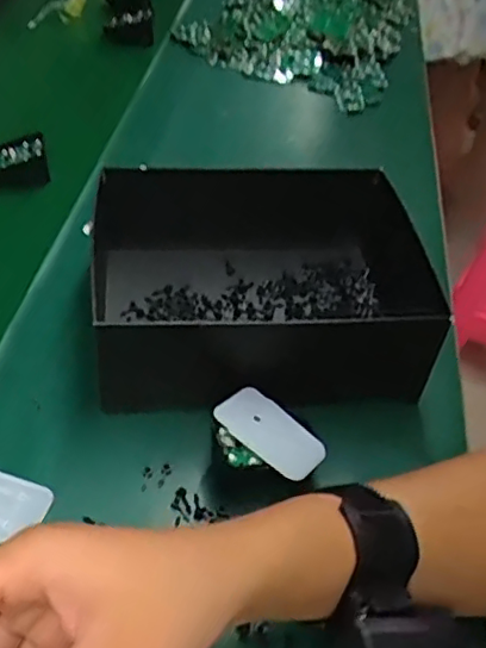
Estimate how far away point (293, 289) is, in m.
0.489
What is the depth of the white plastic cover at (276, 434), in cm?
44.2
